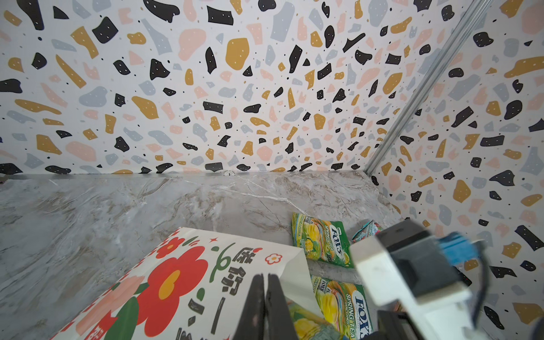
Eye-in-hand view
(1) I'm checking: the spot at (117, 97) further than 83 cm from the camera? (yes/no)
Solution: No
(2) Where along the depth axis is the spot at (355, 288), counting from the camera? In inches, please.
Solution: About 16.8 in.
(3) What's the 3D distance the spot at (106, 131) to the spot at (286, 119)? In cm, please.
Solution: approx 48.1 cm
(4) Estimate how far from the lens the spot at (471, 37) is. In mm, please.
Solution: The camera is 540 mm from the spot at (471, 37).
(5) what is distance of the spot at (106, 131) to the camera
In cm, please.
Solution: It's about 47.5 cm away.
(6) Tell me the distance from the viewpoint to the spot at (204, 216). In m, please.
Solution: Close to 0.501 m.
